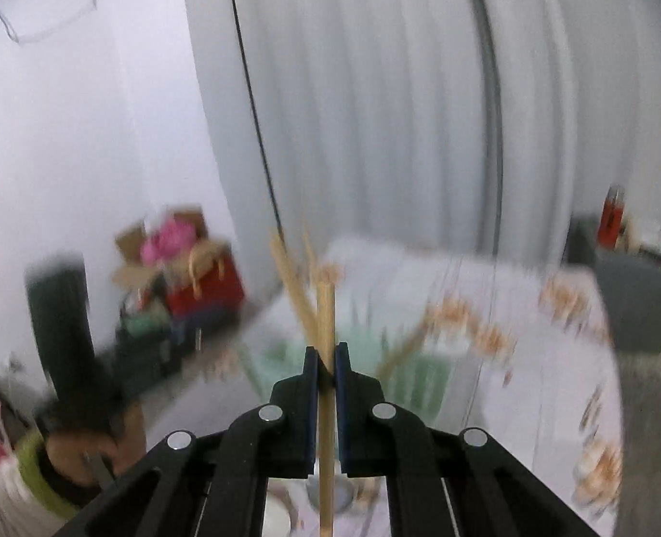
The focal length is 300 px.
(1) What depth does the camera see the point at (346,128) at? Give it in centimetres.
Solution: 107.2 cm
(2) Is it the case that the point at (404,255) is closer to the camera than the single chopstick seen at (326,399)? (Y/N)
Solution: N
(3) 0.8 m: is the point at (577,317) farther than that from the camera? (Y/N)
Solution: N
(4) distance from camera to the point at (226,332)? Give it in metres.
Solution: 0.205 m
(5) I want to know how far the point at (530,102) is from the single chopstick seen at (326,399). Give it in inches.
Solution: 37.6 in
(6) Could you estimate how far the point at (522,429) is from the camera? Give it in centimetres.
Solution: 25.5 cm
